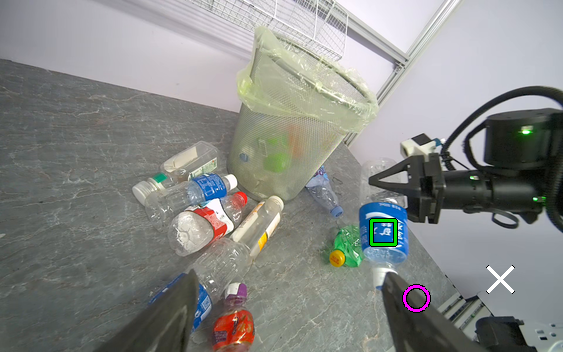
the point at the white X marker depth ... 0.587 meters
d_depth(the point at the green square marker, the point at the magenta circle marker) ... 0.186 meters
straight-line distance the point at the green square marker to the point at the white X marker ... 0.644 meters
